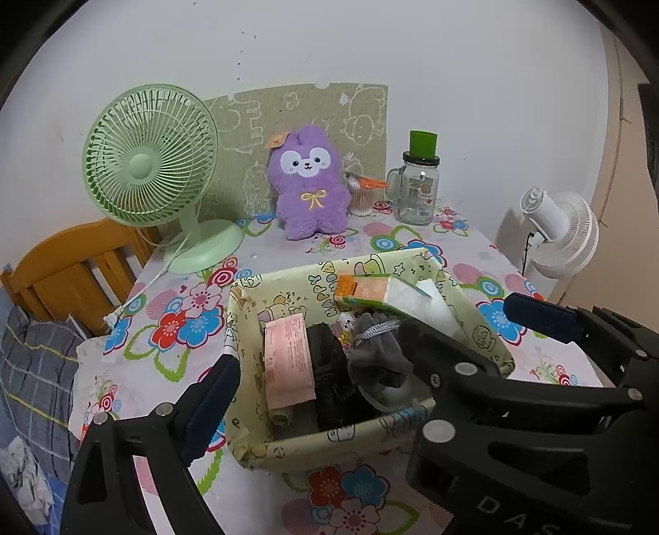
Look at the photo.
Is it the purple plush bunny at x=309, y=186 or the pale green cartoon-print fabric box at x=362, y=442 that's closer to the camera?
the pale green cartoon-print fabric box
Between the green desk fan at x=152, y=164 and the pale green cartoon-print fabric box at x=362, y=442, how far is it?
36.4 centimeters
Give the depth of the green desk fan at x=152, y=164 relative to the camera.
23.5 centimeters
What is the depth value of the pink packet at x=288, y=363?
19.7 centimeters
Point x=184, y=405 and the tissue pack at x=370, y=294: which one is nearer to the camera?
point x=184, y=405
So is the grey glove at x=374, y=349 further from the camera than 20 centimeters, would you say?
no
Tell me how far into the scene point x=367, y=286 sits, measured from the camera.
19.5 centimeters
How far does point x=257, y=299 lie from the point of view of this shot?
23.1 centimeters
